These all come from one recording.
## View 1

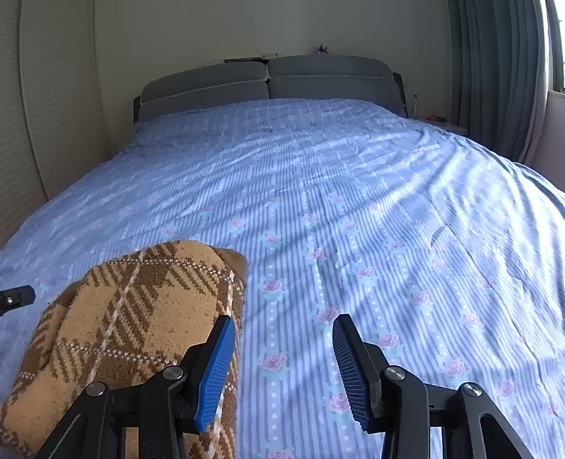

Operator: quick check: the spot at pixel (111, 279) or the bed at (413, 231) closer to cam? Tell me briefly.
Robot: It looks like the spot at pixel (111, 279) is nearer.
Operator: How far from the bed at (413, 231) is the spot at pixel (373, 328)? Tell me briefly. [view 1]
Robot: That's roughly 17.6 centimetres.
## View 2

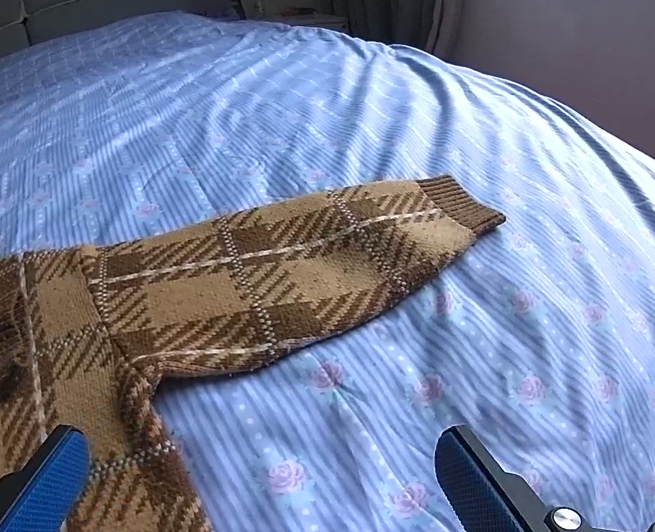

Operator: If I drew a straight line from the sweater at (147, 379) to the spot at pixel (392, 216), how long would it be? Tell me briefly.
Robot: approx 22.3 centimetres
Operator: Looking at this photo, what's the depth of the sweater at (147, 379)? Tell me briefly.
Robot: Approximately 20.6 centimetres.
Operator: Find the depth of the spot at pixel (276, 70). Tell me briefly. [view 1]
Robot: 161.9 centimetres from the camera.
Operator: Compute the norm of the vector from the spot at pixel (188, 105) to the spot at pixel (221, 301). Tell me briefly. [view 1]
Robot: About 168.2 centimetres, straight-line.
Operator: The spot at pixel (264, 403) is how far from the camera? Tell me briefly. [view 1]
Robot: The camera is 18.3 centimetres from the spot at pixel (264, 403).
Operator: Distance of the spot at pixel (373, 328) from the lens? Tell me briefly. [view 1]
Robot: I'd say 23.3 centimetres.
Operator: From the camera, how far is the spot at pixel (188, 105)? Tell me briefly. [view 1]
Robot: I'd estimate 155.9 centimetres.
